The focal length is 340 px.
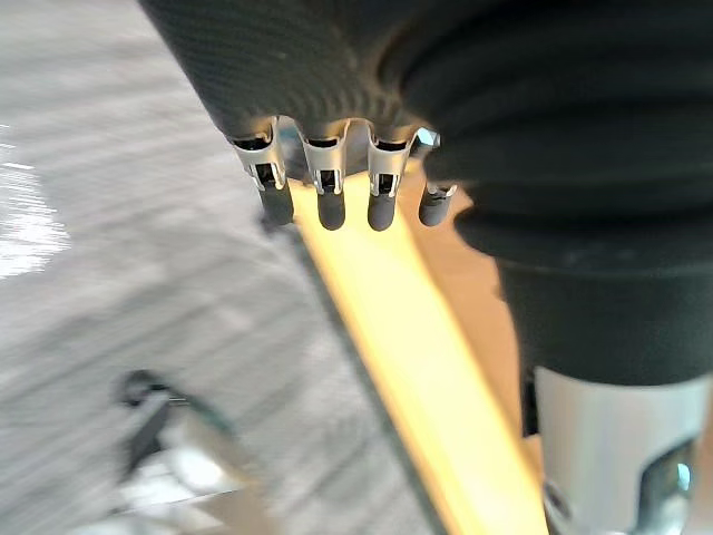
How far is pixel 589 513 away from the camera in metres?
0.06

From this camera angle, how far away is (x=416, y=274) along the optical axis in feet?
1.76

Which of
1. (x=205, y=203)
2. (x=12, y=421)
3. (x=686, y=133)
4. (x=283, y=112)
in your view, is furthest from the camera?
(x=205, y=203)

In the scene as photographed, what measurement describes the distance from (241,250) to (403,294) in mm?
310

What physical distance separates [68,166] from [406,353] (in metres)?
0.60

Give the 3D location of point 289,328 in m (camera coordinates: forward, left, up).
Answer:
(0.622, 0.143, -0.089)

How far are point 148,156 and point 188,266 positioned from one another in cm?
20.4

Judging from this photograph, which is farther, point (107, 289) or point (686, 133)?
point (107, 289)

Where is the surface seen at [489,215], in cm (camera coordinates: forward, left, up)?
(6.4, -2.4, 1.2)

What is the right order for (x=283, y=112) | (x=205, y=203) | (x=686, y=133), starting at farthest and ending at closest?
(x=205, y=203) → (x=283, y=112) → (x=686, y=133)

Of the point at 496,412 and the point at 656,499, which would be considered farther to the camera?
the point at 496,412

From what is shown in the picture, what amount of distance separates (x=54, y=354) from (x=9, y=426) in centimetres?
9.6

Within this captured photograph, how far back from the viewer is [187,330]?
54.3cm

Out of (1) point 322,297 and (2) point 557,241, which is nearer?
(2) point 557,241

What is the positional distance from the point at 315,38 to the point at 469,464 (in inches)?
22.59

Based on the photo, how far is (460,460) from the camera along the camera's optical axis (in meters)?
0.50

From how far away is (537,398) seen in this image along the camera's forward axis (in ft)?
0.22

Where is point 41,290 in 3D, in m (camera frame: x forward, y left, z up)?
(0.472, 0.457, -0.014)

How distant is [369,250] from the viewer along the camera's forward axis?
1.652 ft

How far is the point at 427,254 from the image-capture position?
545mm

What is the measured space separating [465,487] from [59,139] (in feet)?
2.69

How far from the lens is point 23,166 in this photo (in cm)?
49.7

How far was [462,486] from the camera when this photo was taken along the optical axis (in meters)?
0.50
